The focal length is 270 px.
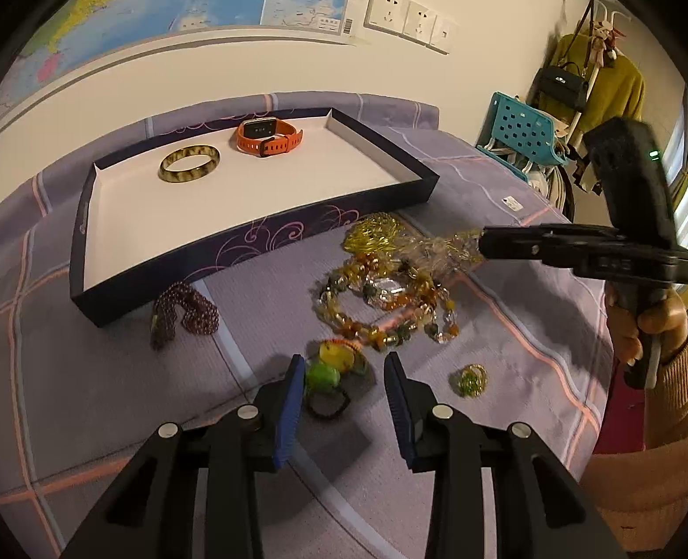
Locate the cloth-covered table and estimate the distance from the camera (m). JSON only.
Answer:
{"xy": [496, 185], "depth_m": 0.342}

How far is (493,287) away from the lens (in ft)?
0.63

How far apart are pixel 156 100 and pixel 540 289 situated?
1.579 feet

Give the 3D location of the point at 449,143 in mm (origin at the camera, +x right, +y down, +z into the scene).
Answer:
(193, -253, 422)

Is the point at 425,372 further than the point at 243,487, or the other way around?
the point at 425,372

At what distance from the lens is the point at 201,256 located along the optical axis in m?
0.14

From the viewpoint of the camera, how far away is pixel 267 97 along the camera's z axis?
307 mm

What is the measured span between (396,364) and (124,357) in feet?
0.46

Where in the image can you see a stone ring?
[324, 376]

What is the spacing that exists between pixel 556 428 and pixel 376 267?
6.68 inches

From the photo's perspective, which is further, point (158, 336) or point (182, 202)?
point (182, 202)

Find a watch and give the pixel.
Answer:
(268, 136)

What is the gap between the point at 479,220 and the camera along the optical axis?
0.26m

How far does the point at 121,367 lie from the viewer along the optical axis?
3.98 inches

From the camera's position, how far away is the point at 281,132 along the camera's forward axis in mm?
279

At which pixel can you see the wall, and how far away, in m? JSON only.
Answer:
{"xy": [298, 67], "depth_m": 0.309}

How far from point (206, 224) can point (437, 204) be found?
0.706 ft

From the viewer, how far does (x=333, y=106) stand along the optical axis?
37.2 cm

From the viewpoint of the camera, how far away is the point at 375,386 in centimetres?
12.7

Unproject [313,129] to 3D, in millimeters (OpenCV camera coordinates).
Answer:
(-39, -198, 314)

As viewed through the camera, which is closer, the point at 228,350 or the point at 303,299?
the point at 228,350

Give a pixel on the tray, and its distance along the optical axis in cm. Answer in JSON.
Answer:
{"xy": [254, 229], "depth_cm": 14.8}

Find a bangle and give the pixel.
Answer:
(190, 164)
